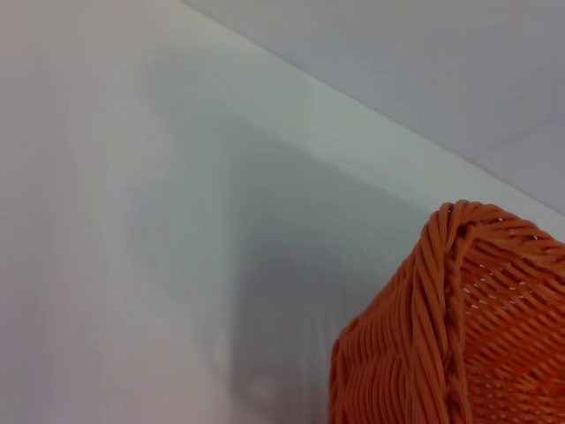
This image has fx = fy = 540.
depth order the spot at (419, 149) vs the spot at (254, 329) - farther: the spot at (419, 149)
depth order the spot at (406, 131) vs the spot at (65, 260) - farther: the spot at (406, 131)
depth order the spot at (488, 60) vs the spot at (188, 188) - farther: the spot at (488, 60)
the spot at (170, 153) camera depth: 31cm
